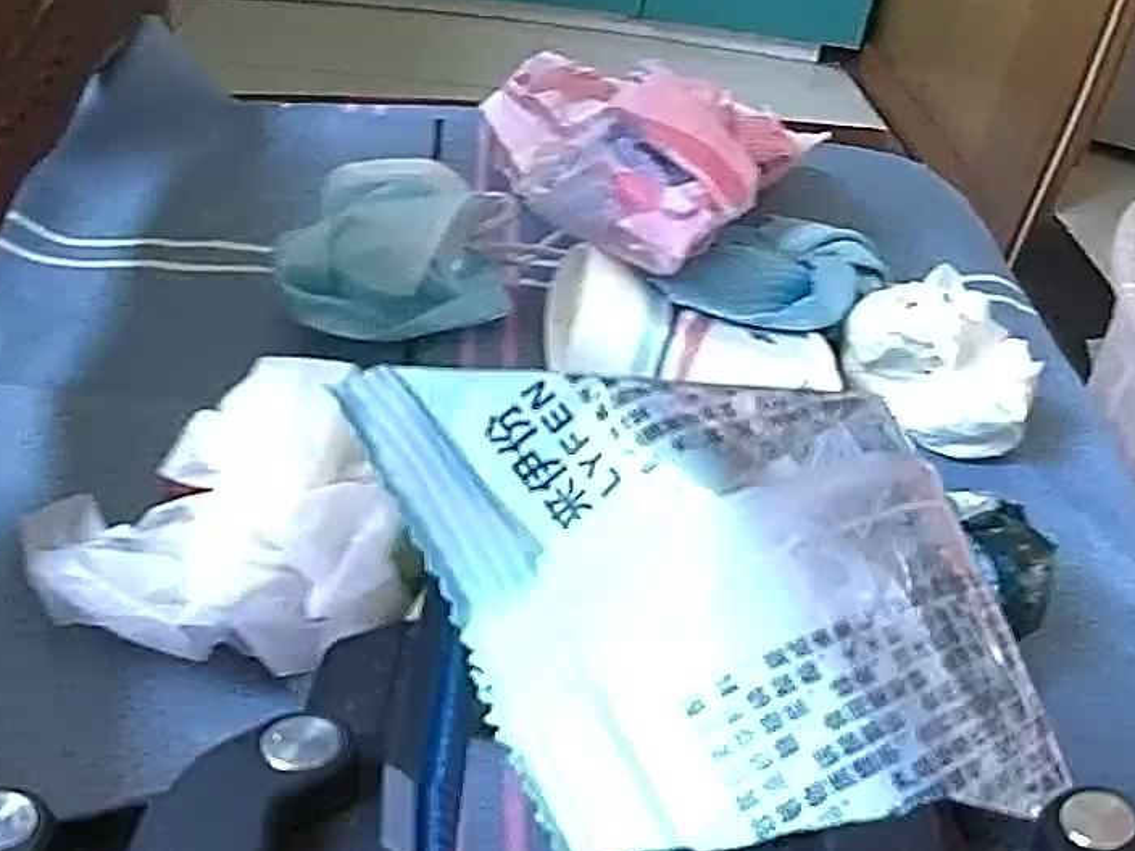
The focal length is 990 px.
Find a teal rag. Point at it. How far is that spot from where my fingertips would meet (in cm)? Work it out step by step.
Where the fingertips would meet: at (539, 572), depth ≈ 13.1 cm
Teal rag: at (389, 268), depth ≈ 30.6 cm
Forward = object depth - fingertip depth = 30.6 - 13.1 = 17.5 cm
Right of the fingertips ≈ -4.7 cm
Down from the fingertips ≈ -4.9 cm
Distance = √(forward² + right² + down²) = √(17.5² + (-4.7)² + (-4.9)²) = 18.8 cm
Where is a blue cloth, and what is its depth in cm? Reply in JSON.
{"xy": [94, 332], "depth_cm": 32.3}
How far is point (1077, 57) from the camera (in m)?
1.110
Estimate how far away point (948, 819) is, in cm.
7.2
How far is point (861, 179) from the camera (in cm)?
45.9
